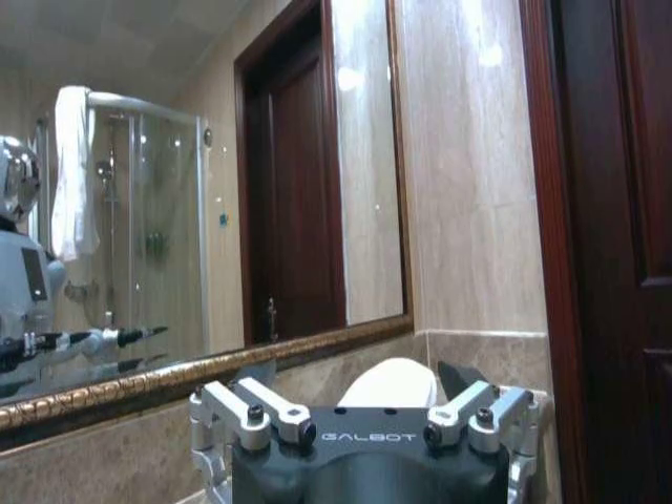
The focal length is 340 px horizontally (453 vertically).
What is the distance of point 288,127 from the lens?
1762 millimetres

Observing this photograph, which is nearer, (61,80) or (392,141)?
(392,141)

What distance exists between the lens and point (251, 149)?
1.865 meters

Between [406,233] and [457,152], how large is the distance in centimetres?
26.2

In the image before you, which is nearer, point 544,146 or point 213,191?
point 544,146

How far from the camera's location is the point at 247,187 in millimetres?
1822

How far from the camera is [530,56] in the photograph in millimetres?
924

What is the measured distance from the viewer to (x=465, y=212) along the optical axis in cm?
107.5

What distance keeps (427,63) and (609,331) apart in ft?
2.677

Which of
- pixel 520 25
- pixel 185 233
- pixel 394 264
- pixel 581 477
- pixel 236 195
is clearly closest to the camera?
pixel 581 477

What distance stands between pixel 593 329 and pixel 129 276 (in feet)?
8.181

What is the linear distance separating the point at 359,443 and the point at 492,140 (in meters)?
1.064

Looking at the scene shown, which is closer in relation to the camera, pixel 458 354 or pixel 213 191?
pixel 458 354

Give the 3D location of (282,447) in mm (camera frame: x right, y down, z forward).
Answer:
(-21, 51, 124)

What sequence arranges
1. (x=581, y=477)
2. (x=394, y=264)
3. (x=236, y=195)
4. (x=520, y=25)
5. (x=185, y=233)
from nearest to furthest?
1. (x=581, y=477)
2. (x=520, y=25)
3. (x=394, y=264)
4. (x=236, y=195)
5. (x=185, y=233)

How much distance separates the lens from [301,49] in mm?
1695

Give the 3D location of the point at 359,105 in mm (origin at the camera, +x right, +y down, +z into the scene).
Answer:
(77, -457, 1359)

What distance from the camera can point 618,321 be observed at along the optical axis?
0.883 m

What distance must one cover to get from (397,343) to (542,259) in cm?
42.7

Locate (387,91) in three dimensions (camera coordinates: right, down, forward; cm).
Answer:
(16.5, -43.3, 118.0)

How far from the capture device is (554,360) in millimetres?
884

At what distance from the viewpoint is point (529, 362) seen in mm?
925

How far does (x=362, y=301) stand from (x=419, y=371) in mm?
585
